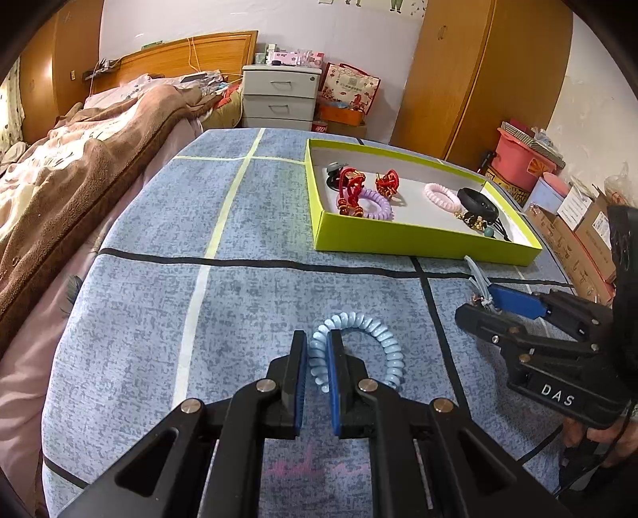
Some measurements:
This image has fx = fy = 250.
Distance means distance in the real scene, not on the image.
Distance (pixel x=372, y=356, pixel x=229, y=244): 121 millimeters
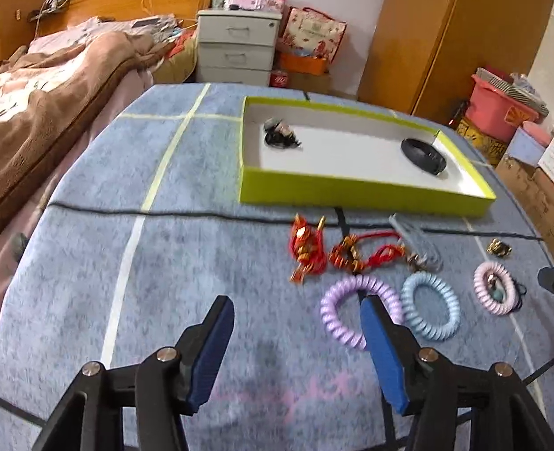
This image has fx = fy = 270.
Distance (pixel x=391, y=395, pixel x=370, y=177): 227 millimeters
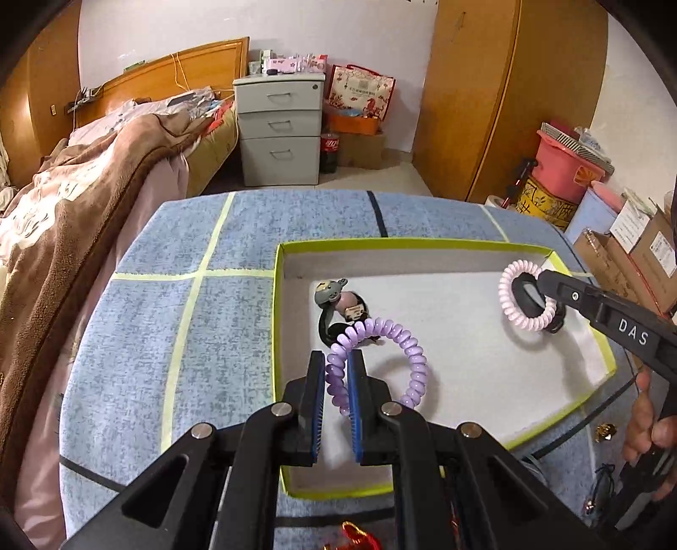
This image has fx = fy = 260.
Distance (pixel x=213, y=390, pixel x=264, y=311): 63 millimeters
